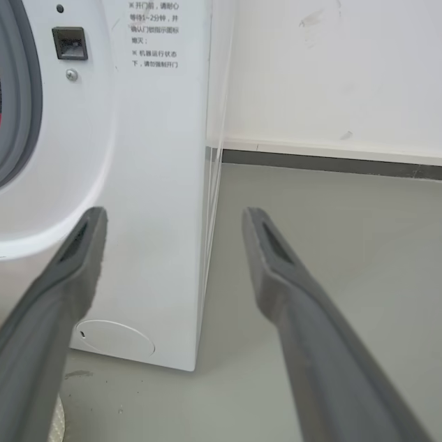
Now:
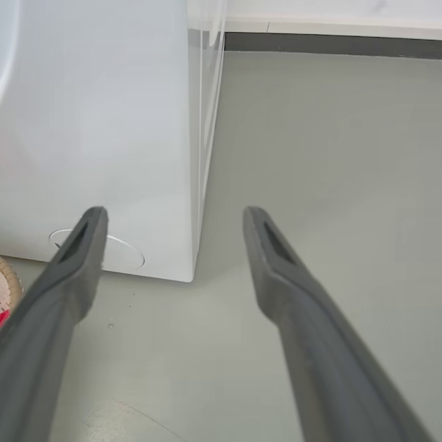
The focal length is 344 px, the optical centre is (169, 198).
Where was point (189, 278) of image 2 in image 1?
[192, 367]
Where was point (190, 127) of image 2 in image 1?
[199, 252]
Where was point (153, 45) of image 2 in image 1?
[180, 207]
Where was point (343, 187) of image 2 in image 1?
[324, 287]
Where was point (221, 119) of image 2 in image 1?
[219, 222]
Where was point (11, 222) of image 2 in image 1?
hidden
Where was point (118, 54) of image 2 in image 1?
[157, 210]
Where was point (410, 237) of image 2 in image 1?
[383, 335]
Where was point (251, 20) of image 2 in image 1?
[244, 141]
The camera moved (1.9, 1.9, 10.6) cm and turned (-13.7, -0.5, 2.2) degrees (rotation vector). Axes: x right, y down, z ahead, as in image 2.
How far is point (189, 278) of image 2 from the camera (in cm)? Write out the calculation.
Match in image 1: (192, 367)
Lens distortion: small
Corrected for the turn = (192, 367) rotated by (13.7, 0.5, -2.2) degrees = (198, 273)
Parallax in x = 198 - 189 = 9 px, too small to triangulate
Depth ≈ 43.7 cm
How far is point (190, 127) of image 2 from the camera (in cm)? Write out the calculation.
Match in image 1: (199, 252)
Lens distortion: small
Corrected for the turn = (199, 252) rotated by (13.7, 0.5, -2.2) degrees = (202, 168)
Parallax in y = 168 - 127 = 41 px
Pixels from centre = 168 - 198 = -30 px
Depth = (focal length × move down - pixels from centre × move ahead) / parallax = (344 × 1.9 - (-30) × 10.6) / 41 = (653.6 - (-318)) / 41 = 971.6 / 41 = 23.7 cm
